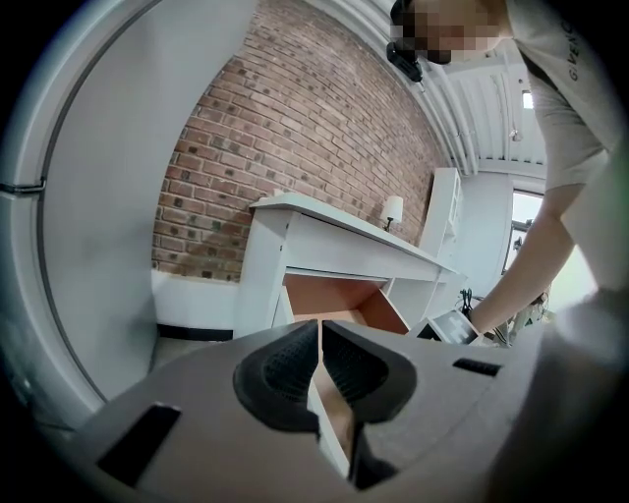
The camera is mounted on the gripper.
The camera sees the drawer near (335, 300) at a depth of 333 millimeters.
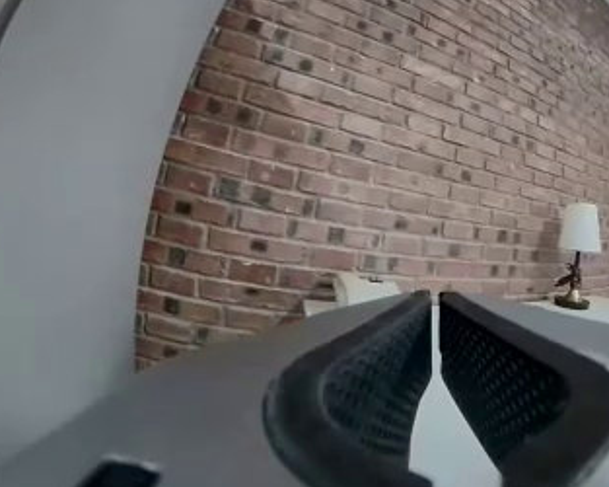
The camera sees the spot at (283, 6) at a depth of 641 millimeters.
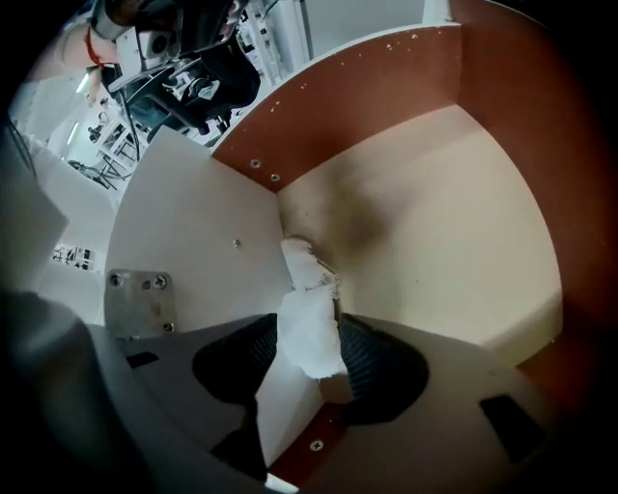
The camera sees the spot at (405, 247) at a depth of 108 millimeters.
